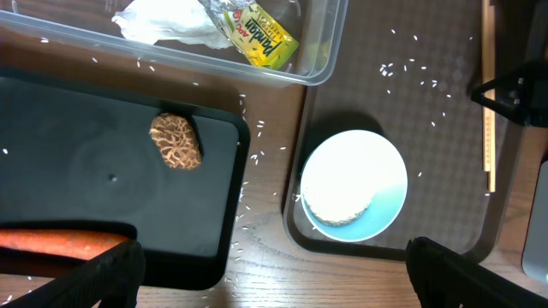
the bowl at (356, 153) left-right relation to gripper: right
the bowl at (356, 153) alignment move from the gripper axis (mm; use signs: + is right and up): [92, -67]
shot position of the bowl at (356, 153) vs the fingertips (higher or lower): higher
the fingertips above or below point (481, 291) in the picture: above
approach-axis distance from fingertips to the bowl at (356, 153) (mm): 214
